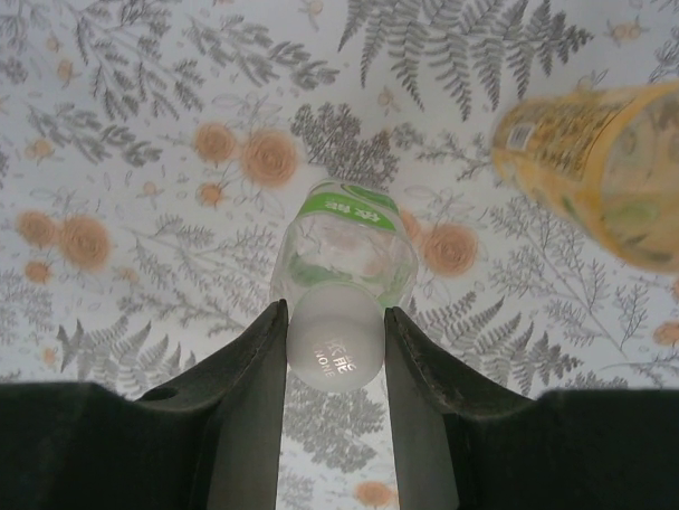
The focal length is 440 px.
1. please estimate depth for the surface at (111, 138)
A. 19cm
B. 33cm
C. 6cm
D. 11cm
B.
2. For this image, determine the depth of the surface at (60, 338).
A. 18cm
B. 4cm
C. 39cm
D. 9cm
C.
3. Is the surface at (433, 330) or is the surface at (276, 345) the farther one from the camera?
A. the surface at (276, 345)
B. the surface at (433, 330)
B.
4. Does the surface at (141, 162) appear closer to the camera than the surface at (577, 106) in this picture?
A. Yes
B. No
B.
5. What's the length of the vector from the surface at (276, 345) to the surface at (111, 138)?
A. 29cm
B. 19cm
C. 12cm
A.
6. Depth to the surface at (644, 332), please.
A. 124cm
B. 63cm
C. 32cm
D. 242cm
C.
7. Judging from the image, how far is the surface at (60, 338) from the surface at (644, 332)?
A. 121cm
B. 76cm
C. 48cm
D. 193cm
C.
